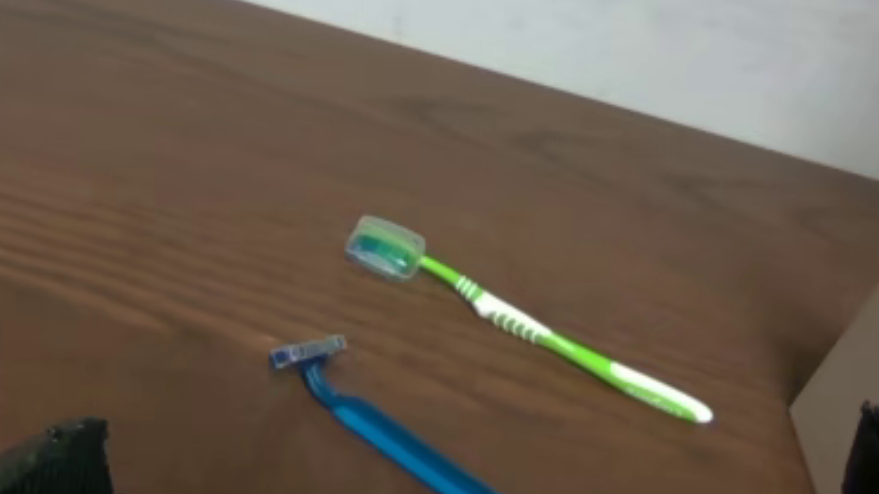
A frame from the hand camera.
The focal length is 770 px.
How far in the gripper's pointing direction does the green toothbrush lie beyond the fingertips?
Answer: 25.1 centimeters
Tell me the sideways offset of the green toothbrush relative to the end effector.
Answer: Left by 3.6 centimeters
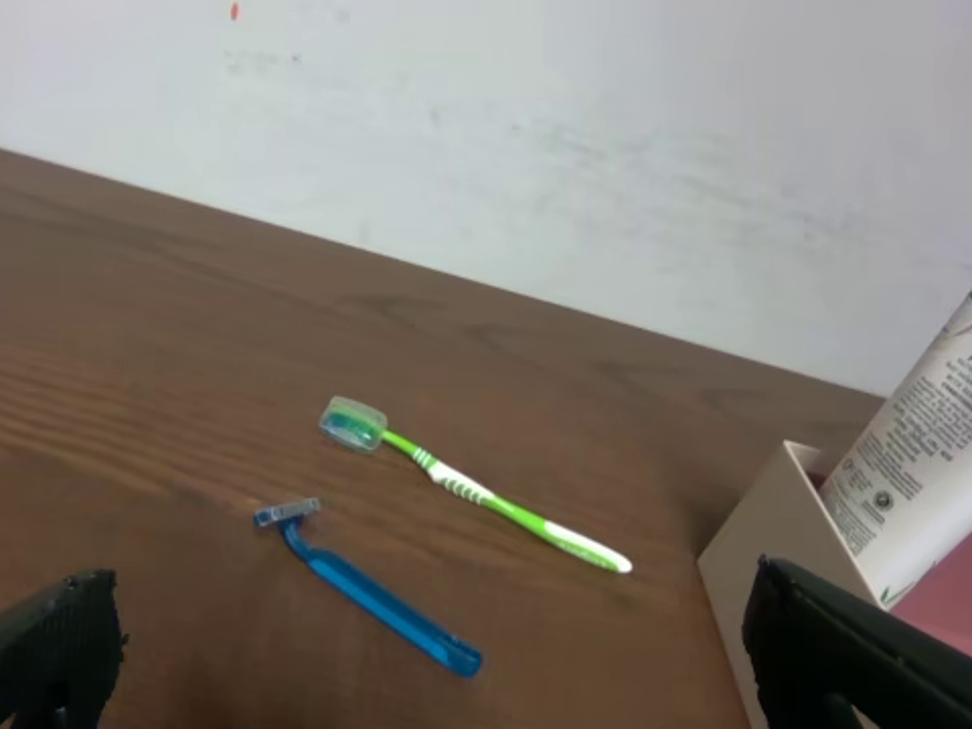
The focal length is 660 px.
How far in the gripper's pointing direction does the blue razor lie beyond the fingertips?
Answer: 13.2 centimeters
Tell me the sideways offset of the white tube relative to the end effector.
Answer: Right by 19.8 centimeters
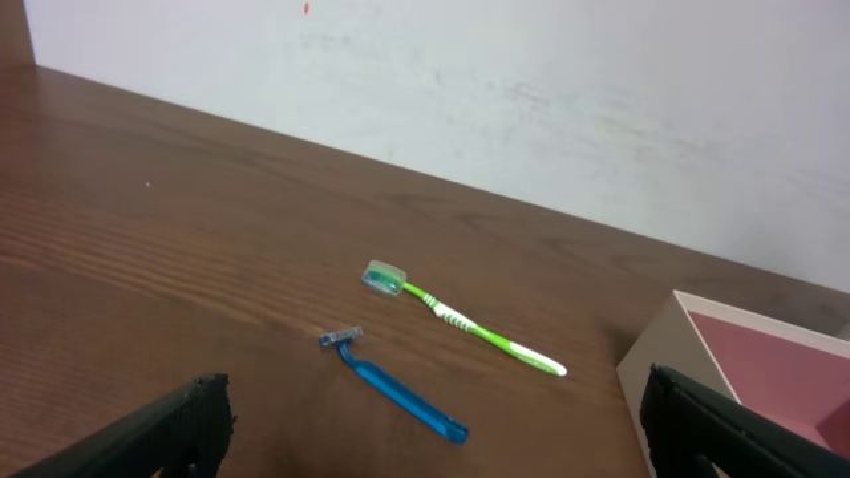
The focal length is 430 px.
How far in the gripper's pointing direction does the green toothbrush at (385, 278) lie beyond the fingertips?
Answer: 25.1 centimeters
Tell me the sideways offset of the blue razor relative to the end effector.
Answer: Right by 0.8 centimeters
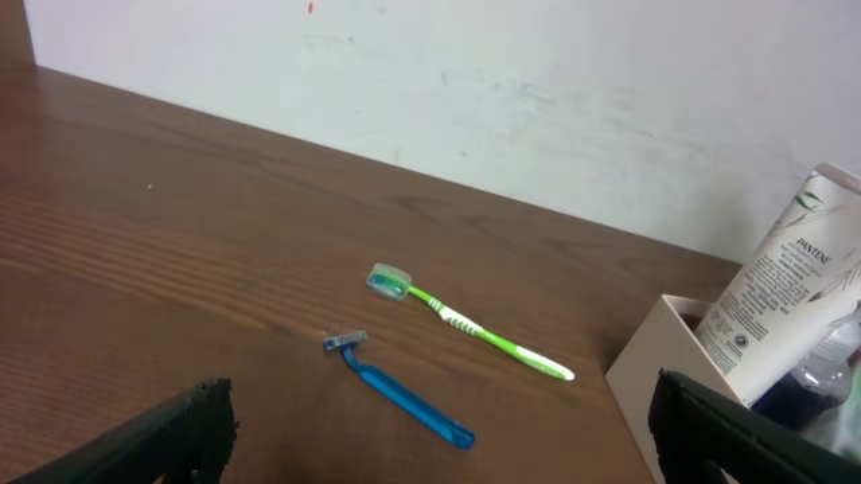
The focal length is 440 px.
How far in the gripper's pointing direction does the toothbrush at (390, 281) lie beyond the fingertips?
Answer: 24.9 centimeters
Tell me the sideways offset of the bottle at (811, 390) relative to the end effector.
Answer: Right by 22.7 centimeters
